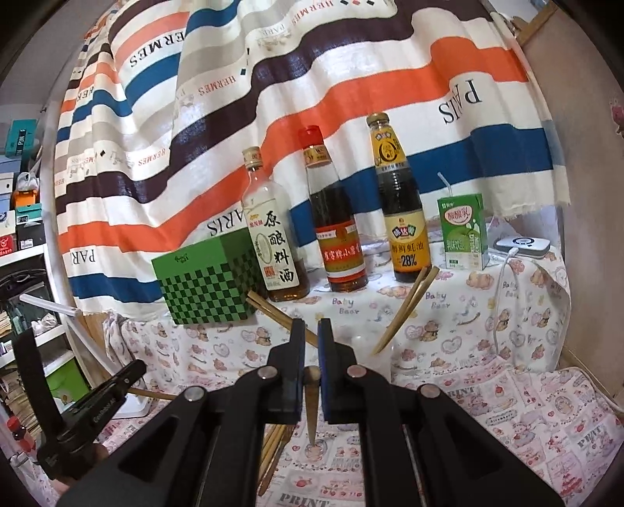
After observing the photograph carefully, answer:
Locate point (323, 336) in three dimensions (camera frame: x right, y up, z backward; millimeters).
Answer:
(6, -33, -104)

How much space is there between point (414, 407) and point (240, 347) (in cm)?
37.7

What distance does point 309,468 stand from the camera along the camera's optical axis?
0.200 m

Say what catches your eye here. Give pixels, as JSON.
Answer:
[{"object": "single chopstick", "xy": [312, 406]}]

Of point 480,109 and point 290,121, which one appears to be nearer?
point 480,109

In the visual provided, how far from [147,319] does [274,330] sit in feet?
1.097

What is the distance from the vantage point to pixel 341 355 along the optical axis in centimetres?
9.2

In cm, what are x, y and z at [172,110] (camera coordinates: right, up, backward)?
(-29.7, 33.0, -37.1)

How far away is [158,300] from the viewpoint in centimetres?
47.9

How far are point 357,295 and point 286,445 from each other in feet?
0.759

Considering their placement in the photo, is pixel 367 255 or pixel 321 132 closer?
pixel 321 132

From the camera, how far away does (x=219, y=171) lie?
15.77 inches

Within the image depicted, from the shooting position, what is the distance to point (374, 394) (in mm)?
66

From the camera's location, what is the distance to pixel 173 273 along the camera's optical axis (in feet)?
1.170

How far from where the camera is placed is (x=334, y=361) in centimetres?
8.7

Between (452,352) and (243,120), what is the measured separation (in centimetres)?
55.3

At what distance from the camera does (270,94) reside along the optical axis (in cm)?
32.1

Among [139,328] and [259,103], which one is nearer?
[259,103]
